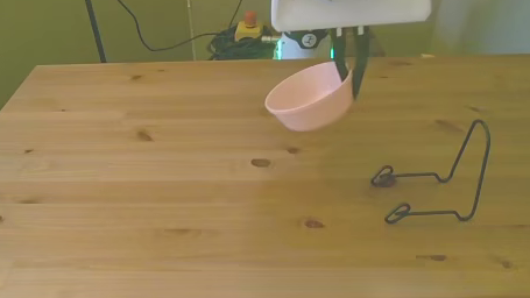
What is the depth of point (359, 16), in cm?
58.3
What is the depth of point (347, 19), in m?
0.59
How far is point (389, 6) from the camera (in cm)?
57.3
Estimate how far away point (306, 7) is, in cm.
59.2
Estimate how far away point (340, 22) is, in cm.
58.9
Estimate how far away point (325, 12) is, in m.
0.59
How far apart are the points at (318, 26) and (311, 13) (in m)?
0.02
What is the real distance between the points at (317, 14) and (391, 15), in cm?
9.2
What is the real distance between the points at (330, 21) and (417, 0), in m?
0.11
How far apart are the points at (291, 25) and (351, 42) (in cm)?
8.0
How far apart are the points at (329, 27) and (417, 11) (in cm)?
10.8
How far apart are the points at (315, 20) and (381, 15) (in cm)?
8.2
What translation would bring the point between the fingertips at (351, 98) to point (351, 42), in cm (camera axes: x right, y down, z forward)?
-0.7, -7.3, -2.8
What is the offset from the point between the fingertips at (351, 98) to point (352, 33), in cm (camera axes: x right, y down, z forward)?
-0.6, -8.4, -3.1
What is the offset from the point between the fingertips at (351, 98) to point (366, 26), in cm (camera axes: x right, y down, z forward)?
1.1, -9.3, -3.6
